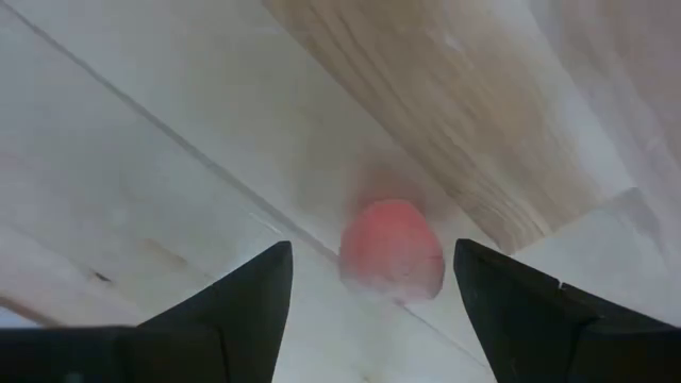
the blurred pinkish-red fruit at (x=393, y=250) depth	10.0cm.
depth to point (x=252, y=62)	9.0cm.
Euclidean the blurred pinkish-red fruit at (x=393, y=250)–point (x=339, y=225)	2.5cm.
